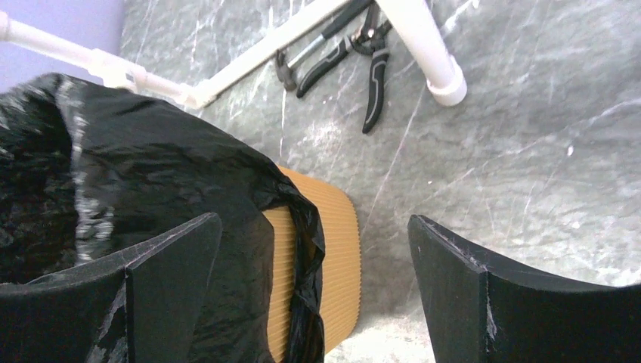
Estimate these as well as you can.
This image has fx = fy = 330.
Let me know the depth of the point at (x=515, y=228).
A: 31 cm
B: 52 cm
Answer: A
how much farther is the point at (x=63, y=196) compared to the point at (x=450, y=280)
A: 4 cm
B: 20 cm
C: 43 cm
D: 9 cm
Answer: B
Can you see whether the point at (x=545, y=308) or the point at (x=325, y=83) is farther from the camera?
A: the point at (x=325, y=83)
B: the point at (x=545, y=308)
Answer: A
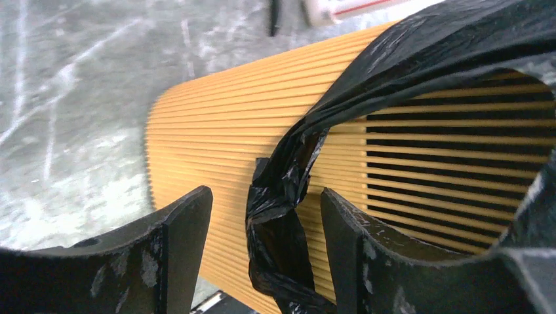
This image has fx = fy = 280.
Let me know the depth of the point at (x=109, y=275).
A: 14 cm
B: 6 cm
C: 9 cm
Answer: B
how much farther is the point at (x=330, y=164) compared to the point at (x=456, y=170)
A: 3 cm
B: 5 cm
Answer: A
Can you see whether the point at (x=268, y=104) or the point at (x=244, y=45) is farther from the camera?
A: the point at (x=268, y=104)
B: the point at (x=244, y=45)
Answer: B
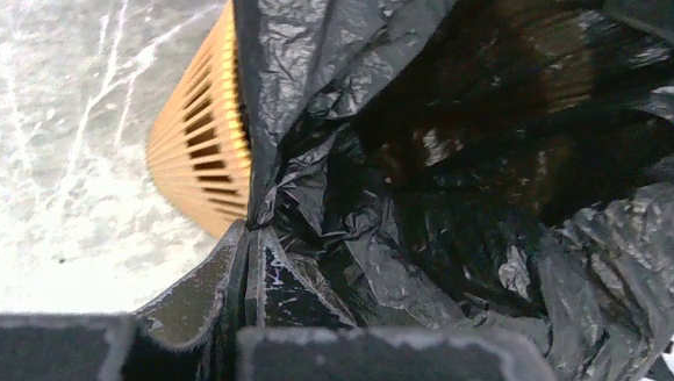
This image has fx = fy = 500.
Let me know the depth of the point at (x=616, y=301).
A: 47 cm
B: 16 cm
C: 23 cm
D: 33 cm
Answer: C
how much farther is the point at (x=619, y=301) compared to the point at (x=315, y=6)
A: 84 cm
B: 19 cm
C: 40 cm
D: 9 cm
Answer: D
Can you see whether the point at (x=585, y=106) or the point at (x=270, y=0) is farther from the camera?
A: the point at (x=585, y=106)
B: the point at (x=270, y=0)
Answer: A
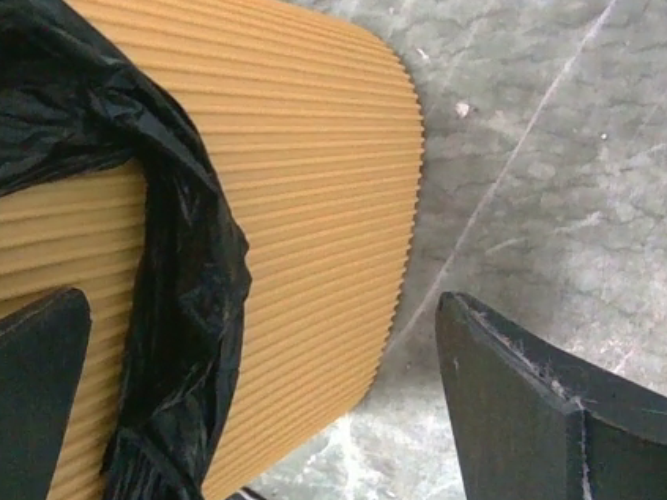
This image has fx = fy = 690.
Let me know the depth of the point at (x=199, y=220).
A: 4 cm
B: 15 cm
C: 2 cm
D: 8 cm
Answer: B
how much farther is the point at (x=462, y=259) compared to the point at (x=180, y=145)
A: 11 cm
B: 15 cm
Answer: B
Can you see whether the point at (x=510, y=78) or the point at (x=84, y=414) is farther from the camera?
A: the point at (x=510, y=78)
B: the point at (x=84, y=414)
Answer: A
